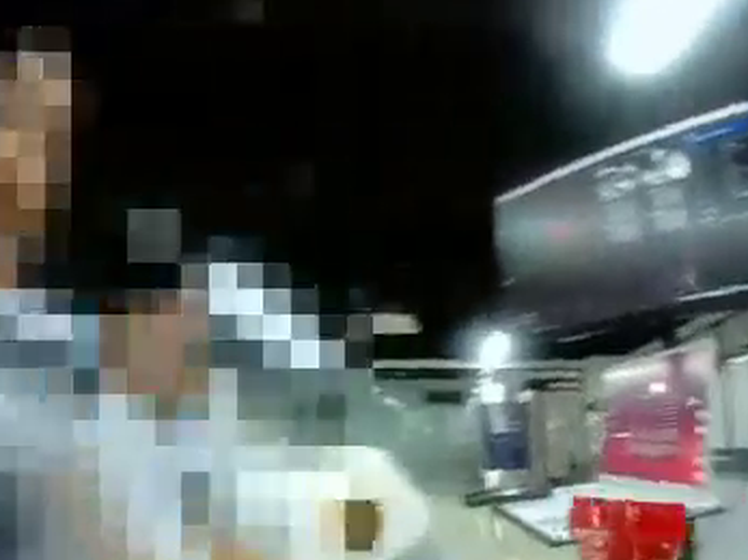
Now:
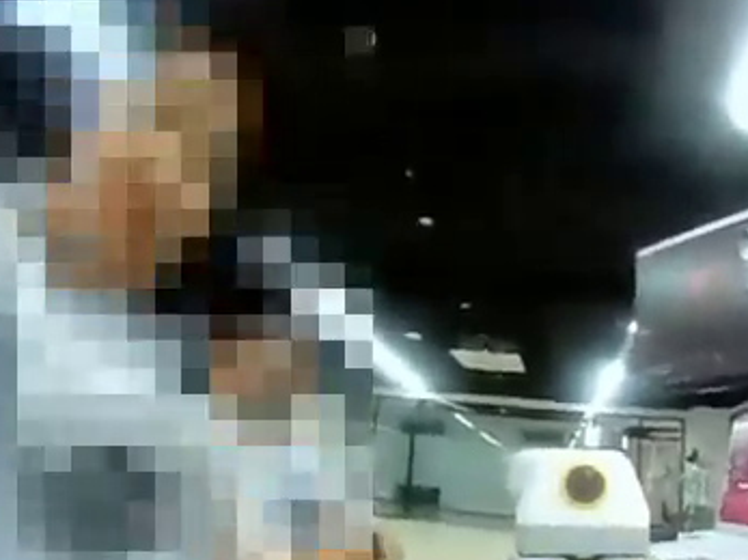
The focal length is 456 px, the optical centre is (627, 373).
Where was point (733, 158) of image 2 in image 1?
[612, 102]
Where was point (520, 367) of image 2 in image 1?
[415, 328]
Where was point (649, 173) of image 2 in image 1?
[529, 121]
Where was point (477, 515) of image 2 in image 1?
hidden
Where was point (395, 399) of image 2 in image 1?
[290, 375]
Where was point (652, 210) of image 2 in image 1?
[532, 159]
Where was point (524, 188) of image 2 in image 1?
[402, 144]
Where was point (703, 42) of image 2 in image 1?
out of view
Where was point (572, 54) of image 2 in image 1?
[450, 5]
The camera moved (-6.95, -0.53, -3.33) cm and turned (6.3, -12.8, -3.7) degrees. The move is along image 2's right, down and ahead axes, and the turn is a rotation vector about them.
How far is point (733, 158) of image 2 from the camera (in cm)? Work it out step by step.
In image 1: (612, 102)
Lens distortion: too large to triangulate
Depth ≈ 216.5 cm
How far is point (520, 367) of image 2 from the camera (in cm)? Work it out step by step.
In image 1: (415, 328)
Lens distortion: too large to triangulate
Depth ≈ 511.8 cm
